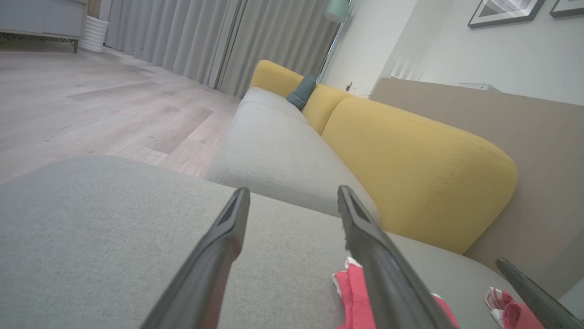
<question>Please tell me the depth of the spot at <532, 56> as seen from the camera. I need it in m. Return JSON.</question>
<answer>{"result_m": 1.0}</answer>
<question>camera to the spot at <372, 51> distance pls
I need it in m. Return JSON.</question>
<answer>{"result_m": 2.0}</answer>
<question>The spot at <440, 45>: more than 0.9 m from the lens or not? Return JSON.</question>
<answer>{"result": true}</answer>
